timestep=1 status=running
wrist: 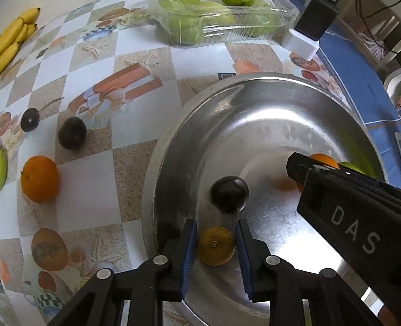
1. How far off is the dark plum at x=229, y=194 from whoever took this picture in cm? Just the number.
12.5
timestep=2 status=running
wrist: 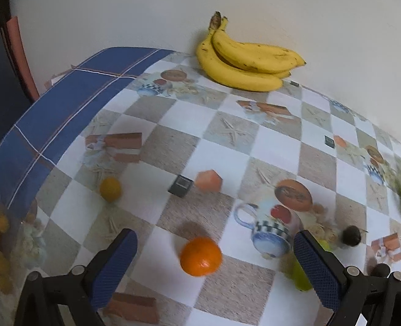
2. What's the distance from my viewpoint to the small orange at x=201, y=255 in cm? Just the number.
13.7
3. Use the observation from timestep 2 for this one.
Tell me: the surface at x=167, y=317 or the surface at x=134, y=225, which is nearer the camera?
surface at x=167, y=317
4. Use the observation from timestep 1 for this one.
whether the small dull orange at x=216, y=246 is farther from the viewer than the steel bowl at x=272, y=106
no
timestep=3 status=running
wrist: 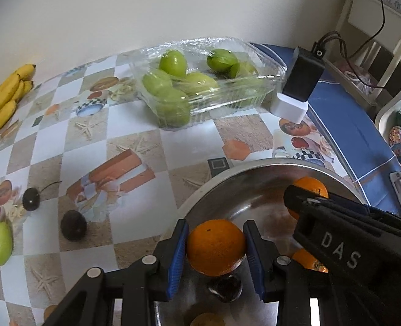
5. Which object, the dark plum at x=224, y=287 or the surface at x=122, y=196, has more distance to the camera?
surface at x=122, y=196
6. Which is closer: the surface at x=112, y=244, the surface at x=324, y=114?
surface at x=112, y=244
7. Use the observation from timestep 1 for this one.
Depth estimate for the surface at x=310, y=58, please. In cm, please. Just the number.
20.4
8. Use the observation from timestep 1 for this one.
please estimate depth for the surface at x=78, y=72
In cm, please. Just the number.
17.3
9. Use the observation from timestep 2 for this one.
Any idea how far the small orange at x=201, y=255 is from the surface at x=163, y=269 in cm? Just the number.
4.9
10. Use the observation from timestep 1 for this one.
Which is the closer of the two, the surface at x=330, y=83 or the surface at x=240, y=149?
surface at x=240, y=149
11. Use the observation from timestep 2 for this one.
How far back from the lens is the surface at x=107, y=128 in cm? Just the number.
25.4
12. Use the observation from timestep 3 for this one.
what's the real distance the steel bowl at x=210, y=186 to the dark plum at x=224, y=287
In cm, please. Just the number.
7.9
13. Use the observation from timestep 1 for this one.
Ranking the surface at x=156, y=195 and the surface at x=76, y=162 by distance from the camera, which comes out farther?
surface at x=76, y=162
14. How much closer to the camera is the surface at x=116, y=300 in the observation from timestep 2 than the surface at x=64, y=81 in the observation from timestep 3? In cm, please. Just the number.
15.2
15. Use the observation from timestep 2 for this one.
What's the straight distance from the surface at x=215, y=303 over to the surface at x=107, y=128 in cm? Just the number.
26.3
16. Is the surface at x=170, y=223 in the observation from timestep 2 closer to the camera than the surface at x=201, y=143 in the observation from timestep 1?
no
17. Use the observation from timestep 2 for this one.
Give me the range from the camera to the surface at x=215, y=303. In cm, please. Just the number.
13.8
